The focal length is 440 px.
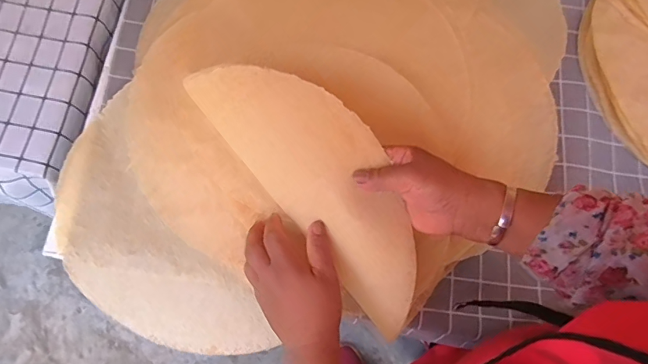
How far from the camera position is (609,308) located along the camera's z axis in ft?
0.977

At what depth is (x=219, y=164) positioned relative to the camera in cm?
53.2

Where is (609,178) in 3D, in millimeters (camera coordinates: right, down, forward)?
(365, -5, 567)

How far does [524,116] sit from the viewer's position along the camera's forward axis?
1.870 ft

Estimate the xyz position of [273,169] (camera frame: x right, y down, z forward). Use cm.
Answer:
(-5.3, -1.3, 46.4)

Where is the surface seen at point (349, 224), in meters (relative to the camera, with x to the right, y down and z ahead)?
(0.025, 0.041, 0.436)

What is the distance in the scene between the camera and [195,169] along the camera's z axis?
0.532 m

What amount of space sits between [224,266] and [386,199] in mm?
209

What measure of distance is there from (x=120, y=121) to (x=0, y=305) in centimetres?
98.8

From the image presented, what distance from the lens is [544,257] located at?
0.377m

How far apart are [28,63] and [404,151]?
516 mm

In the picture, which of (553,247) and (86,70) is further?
(86,70)

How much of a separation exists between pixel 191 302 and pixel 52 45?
0.397 m

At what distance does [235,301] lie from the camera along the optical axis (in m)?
0.514

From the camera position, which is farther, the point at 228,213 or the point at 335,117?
the point at 228,213

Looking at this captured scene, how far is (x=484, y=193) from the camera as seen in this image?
0.390 m

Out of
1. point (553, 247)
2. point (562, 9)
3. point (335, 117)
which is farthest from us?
point (562, 9)

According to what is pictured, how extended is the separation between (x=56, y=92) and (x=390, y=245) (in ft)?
1.553

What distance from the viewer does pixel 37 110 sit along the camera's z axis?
573mm

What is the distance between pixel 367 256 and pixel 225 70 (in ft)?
0.773

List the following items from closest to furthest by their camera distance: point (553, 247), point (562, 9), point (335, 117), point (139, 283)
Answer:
point (553, 247) < point (335, 117) < point (139, 283) < point (562, 9)

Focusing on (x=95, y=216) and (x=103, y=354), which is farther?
(x=103, y=354)

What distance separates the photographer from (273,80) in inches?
17.28
